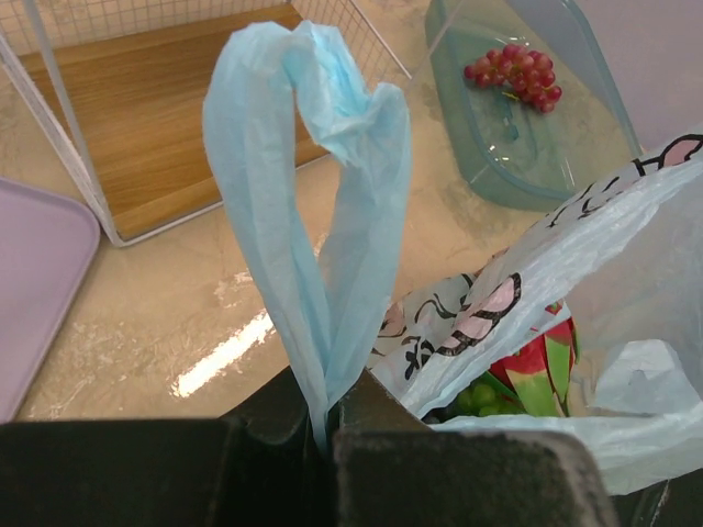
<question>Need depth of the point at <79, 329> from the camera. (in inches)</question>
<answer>12.3 in or so.</answer>
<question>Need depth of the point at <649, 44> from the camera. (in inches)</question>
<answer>24.5 in or so.</answer>
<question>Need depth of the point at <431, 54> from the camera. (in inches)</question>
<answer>21.1 in or so.</answer>
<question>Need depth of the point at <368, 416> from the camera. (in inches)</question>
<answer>3.2 in or so.</answer>
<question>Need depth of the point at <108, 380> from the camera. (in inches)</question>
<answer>12.1 in or so.</answer>
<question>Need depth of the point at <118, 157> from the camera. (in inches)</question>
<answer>14.1 in or so.</answer>
